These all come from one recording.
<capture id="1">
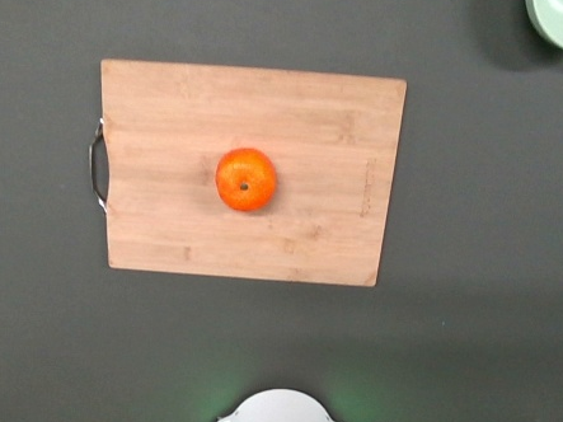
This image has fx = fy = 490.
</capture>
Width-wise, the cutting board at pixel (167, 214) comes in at 32.6 cm.
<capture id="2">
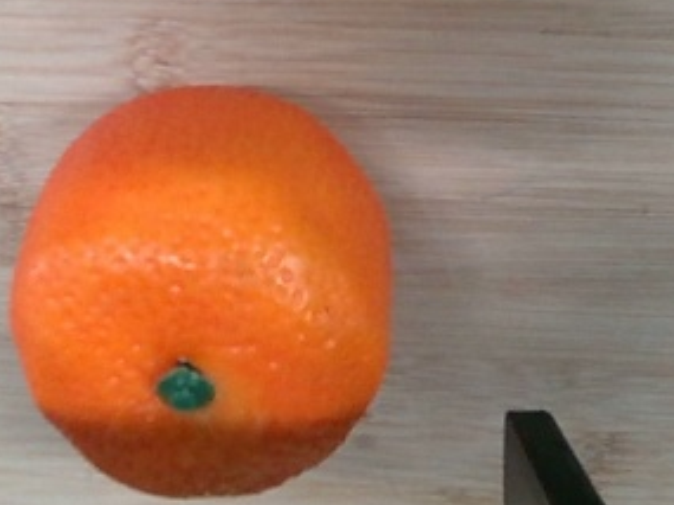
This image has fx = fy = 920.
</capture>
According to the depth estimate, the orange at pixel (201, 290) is 13.8 cm from the camera.
